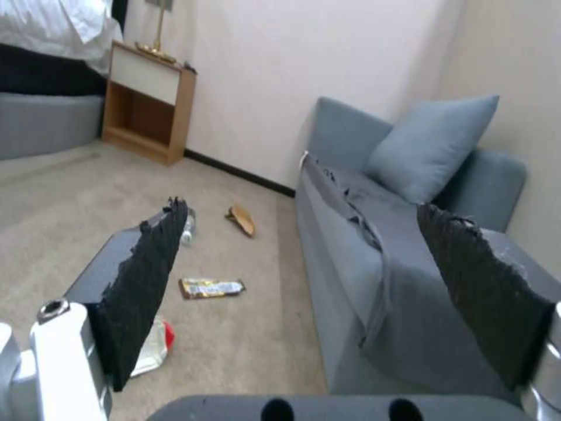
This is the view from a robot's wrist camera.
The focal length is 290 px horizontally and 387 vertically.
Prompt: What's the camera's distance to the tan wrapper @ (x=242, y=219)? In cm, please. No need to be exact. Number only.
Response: 129

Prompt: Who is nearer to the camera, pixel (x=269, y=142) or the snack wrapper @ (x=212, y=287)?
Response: snack wrapper @ (x=212, y=287)

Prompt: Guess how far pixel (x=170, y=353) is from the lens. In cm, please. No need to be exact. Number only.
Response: 63

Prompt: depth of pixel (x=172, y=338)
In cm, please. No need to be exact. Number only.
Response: 61

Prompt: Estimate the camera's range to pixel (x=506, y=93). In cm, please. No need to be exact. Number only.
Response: 135

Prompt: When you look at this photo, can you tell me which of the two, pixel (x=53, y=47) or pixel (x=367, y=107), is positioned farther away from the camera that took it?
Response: pixel (x=367, y=107)

